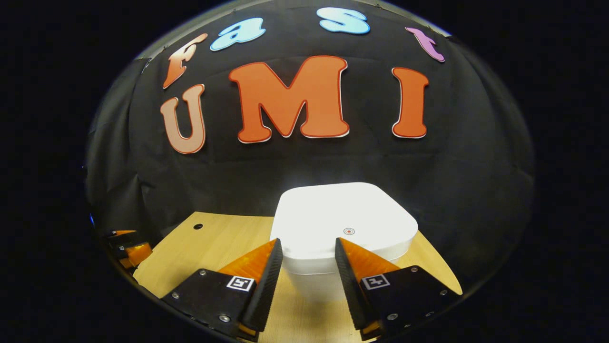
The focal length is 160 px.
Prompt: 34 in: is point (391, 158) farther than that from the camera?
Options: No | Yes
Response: No

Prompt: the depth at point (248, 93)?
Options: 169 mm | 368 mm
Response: 368 mm

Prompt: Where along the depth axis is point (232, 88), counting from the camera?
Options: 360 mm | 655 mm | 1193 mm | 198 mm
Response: 360 mm

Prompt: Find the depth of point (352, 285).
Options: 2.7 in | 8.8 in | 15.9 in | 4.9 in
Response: 2.7 in

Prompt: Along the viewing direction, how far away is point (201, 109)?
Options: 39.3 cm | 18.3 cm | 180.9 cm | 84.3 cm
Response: 39.3 cm

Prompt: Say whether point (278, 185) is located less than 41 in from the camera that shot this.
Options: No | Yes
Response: Yes

